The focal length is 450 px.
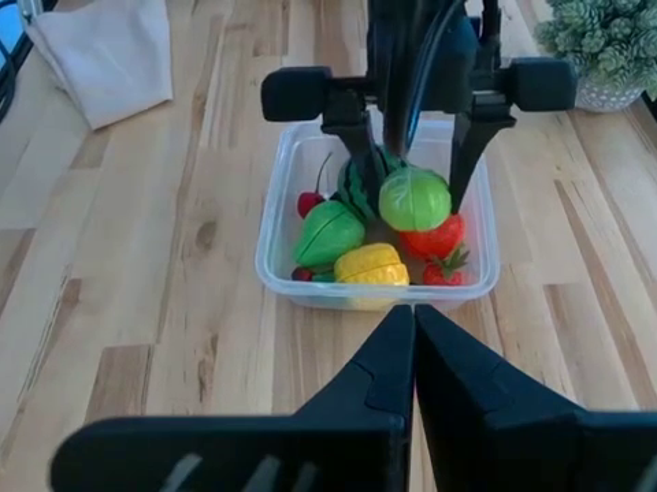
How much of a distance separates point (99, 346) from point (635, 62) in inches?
20.61

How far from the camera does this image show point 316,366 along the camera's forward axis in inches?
13.19

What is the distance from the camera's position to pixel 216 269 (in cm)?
38.9

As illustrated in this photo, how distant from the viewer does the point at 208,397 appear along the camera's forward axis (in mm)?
330

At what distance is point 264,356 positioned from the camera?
34.3 centimetres

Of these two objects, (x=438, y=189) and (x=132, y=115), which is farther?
(x=132, y=115)

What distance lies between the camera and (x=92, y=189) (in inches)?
17.76

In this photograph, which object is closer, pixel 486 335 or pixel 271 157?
pixel 486 335

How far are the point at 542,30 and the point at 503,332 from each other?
30.9 centimetres

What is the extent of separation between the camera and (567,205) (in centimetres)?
39.8

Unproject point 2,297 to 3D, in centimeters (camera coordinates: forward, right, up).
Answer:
(39.1, -26.7, -4.2)

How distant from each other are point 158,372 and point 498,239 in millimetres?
298

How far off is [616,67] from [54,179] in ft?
1.797

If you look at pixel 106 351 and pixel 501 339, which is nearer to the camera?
pixel 501 339

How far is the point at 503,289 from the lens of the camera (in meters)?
0.357

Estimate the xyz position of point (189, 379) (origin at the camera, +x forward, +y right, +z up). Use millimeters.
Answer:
(339, -102, -99)

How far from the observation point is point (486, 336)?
33.6cm

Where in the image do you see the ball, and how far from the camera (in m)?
[415, 198], 0.316 m
